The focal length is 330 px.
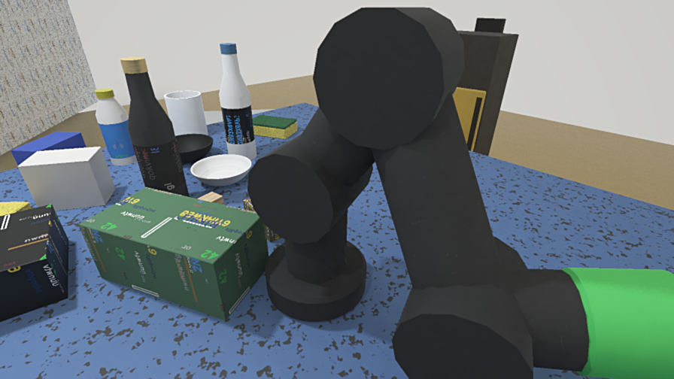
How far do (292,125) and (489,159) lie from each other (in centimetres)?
48.0

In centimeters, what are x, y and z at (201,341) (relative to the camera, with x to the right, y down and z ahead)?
(-13.7, 15.3, 33.6)

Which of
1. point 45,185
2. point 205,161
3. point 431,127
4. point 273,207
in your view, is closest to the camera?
point 431,127

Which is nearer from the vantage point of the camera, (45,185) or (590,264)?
(590,264)

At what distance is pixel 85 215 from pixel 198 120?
1.157 ft

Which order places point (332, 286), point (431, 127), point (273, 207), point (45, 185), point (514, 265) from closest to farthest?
point (431, 127) → point (514, 265) → point (273, 207) → point (332, 286) → point (45, 185)

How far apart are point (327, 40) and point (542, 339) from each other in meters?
0.242

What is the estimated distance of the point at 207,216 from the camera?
389 mm

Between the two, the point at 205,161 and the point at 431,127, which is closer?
the point at 431,127

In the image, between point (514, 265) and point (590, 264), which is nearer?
point (514, 265)

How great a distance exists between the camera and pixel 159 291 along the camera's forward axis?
377 millimetres

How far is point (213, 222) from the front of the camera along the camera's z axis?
0.379 meters

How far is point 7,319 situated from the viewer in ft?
1.166

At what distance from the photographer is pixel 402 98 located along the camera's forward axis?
21.5 cm

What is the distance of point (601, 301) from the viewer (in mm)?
215

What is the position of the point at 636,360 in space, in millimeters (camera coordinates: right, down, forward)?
(184, 105, 205)

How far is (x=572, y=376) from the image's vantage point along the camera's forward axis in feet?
1.016

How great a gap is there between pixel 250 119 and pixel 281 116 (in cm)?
33.0

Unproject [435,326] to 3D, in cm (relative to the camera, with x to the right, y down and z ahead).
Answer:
(6.4, 9.0, 21.8)

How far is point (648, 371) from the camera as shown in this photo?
0.675 feet

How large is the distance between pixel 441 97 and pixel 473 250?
105 millimetres

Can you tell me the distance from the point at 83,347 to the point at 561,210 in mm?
679

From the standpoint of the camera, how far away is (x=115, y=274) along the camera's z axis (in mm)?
395
